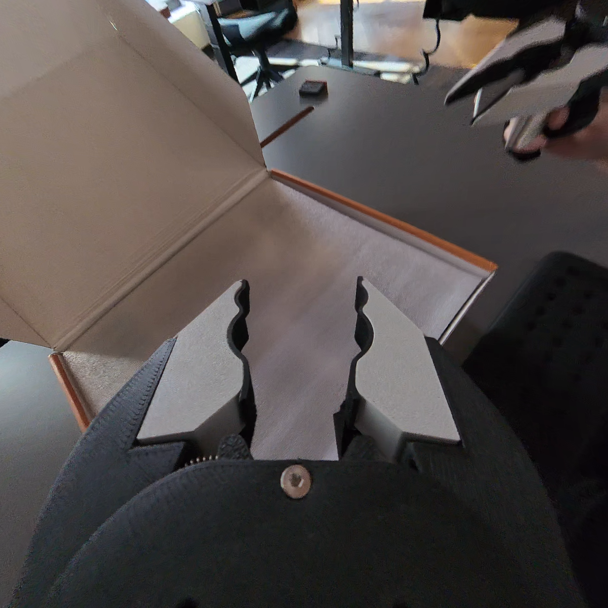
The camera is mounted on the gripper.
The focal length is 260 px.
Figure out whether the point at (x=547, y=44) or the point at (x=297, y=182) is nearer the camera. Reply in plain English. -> From the camera's viewpoint, the closer of the point at (x=297, y=182) and the point at (x=547, y=44) is the point at (x=547, y=44).
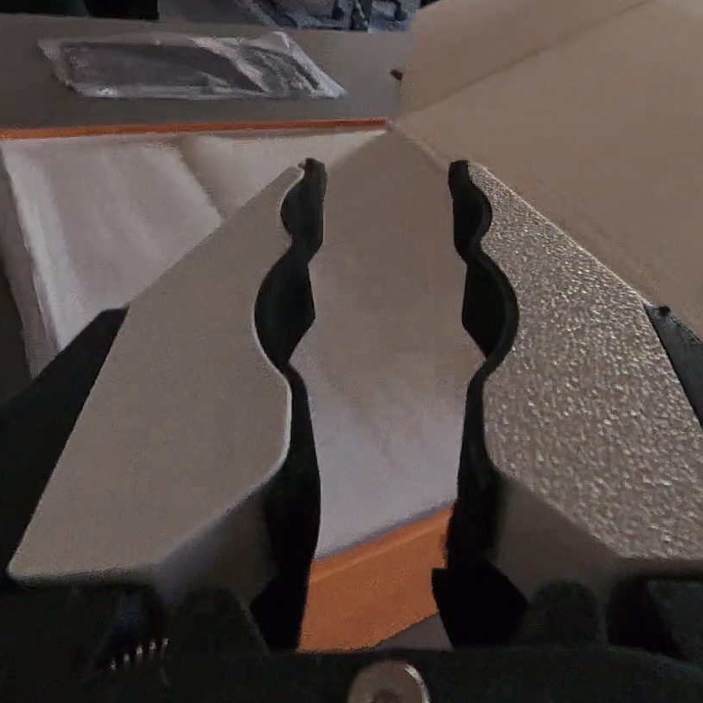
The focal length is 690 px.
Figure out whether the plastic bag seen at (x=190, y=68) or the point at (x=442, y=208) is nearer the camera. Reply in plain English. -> From the camera's viewpoint, the closer of the point at (x=442, y=208) and the plastic bag seen at (x=190, y=68) is the point at (x=442, y=208).
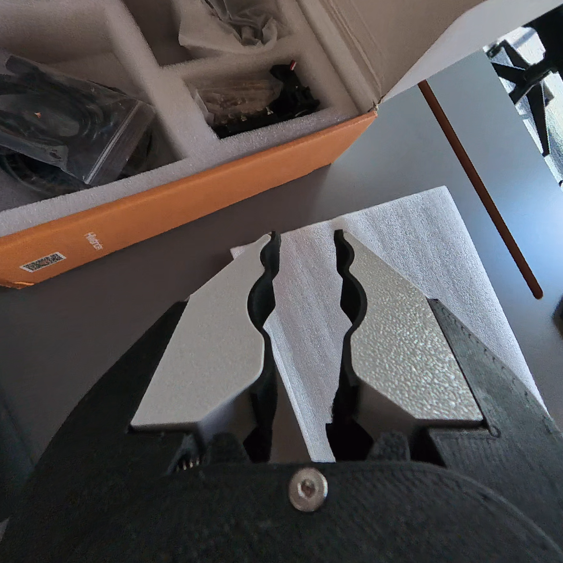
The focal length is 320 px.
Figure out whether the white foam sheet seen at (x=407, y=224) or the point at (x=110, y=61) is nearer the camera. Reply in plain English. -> From the camera's viewpoint, the closer of the point at (x=110, y=61) and the white foam sheet seen at (x=407, y=224) is the point at (x=110, y=61).
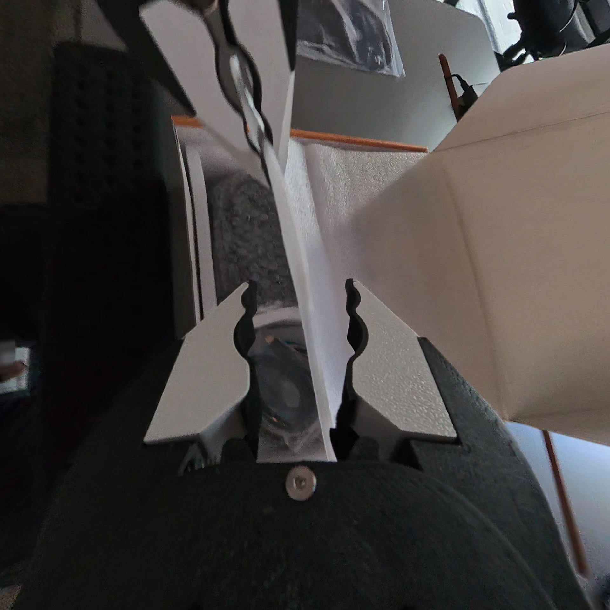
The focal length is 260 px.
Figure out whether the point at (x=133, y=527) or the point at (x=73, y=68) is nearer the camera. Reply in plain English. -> From the camera's viewpoint, the closer of the point at (x=73, y=68) and the point at (x=133, y=527) is the point at (x=133, y=527).
